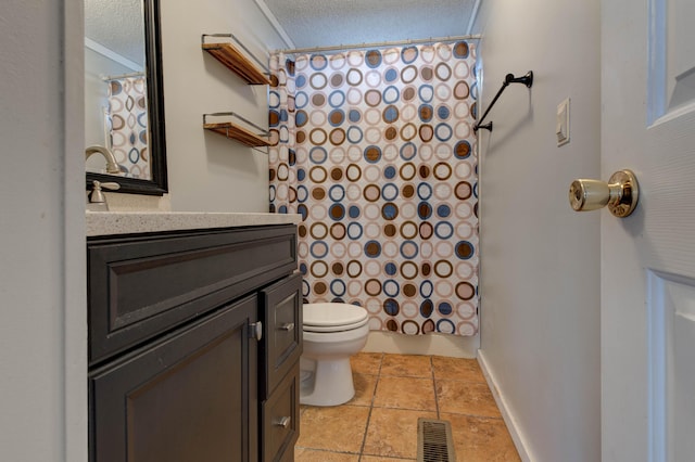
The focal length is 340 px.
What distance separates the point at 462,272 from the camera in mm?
2111

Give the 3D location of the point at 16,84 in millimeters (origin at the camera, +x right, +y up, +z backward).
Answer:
(-275, 122, -284)

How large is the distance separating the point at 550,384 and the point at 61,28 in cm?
133

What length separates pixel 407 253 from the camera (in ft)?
7.11

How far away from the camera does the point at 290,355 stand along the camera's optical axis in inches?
42.0

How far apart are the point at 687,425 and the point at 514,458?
46.5 inches

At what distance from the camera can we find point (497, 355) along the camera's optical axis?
173 cm

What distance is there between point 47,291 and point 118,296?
0.17 metres

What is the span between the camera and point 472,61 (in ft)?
6.72

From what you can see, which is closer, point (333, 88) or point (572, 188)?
point (572, 188)

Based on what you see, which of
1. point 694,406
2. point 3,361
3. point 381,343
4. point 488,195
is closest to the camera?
point 3,361

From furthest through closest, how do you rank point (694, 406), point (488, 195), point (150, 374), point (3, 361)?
point (488, 195)
point (150, 374)
point (694, 406)
point (3, 361)

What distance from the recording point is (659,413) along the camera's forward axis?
390 mm

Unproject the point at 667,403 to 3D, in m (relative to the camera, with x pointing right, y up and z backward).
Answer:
(0.36, -0.19, -0.38)

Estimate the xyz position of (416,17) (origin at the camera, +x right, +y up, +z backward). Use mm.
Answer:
(438, 1354, -2164)

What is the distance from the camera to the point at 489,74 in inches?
72.2

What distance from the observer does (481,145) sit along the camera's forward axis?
206cm

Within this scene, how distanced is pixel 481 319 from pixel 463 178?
886 mm

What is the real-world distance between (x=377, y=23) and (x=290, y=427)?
2.30 meters

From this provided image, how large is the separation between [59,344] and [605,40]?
30.7 inches

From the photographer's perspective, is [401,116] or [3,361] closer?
[3,361]

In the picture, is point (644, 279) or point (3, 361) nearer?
point (3, 361)

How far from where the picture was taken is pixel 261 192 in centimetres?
216
